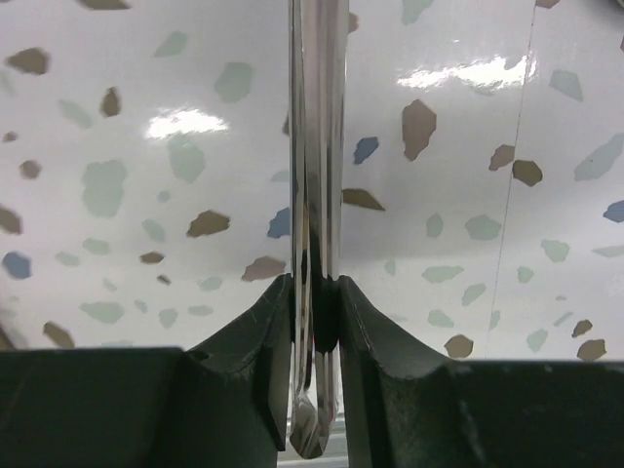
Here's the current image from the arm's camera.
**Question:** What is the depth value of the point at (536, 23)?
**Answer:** Maybe 4.4 in.

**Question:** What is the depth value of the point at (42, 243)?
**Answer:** Maybe 6.2 in.

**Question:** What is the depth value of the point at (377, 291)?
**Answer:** Maybe 6.8 in.

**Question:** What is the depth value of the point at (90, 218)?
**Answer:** Maybe 6.0 in.

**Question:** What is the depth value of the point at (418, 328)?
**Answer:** Maybe 7.4 in.

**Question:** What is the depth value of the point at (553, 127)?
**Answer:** Maybe 5.2 in.

